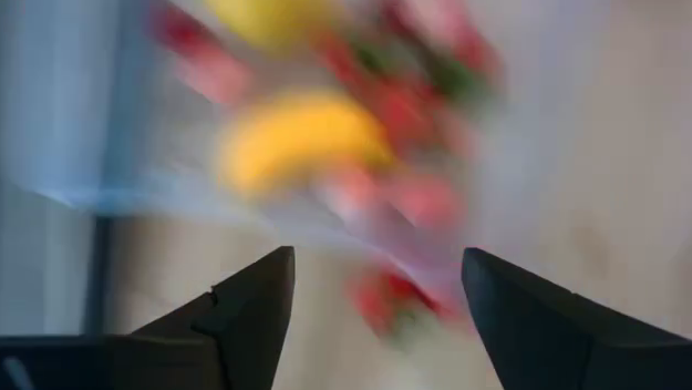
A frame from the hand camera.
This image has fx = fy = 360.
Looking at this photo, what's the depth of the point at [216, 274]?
About 22.3cm.
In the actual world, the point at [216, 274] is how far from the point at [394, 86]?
roughly 15.4cm
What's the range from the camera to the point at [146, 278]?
Close to 22.9cm.
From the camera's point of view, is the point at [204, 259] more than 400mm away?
no
